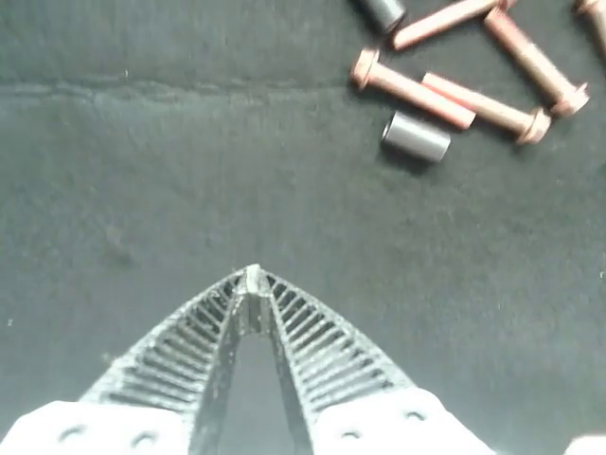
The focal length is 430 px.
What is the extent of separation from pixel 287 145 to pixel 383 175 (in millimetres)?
55

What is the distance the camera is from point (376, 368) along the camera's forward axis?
91mm

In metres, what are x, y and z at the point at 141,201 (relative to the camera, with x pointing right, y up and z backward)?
(-0.078, 0.009, -0.223)

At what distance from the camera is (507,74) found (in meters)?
0.237

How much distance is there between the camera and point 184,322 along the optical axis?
4.08 inches

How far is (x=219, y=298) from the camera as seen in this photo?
0.379 ft

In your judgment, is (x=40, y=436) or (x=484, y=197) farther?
(x=484, y=197)

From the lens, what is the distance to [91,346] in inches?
8.59

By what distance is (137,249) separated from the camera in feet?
0.731

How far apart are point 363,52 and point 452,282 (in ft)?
0.432

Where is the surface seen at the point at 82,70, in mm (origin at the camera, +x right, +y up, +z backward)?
(-107, 76, -220)

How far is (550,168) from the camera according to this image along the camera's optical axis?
9.47 inches

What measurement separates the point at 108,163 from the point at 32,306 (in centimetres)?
8.2

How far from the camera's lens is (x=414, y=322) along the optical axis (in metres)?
0.235

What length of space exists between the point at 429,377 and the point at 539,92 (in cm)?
16.8

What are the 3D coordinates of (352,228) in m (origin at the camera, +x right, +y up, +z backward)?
(0.032, -0.005, -0.232)

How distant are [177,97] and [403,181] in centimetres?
12.8

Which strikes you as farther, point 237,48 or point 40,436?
point 237,48

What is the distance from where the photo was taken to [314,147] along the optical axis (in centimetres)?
23.0

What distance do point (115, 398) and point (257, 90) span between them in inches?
7.01
